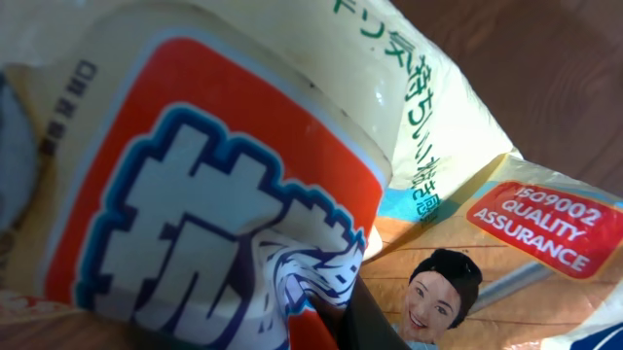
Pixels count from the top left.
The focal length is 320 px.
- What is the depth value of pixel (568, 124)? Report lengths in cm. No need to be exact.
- Approx. 45 centimetres
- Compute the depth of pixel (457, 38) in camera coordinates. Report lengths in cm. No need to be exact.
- Approx. 49 centimetres
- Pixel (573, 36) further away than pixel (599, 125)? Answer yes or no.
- Yes
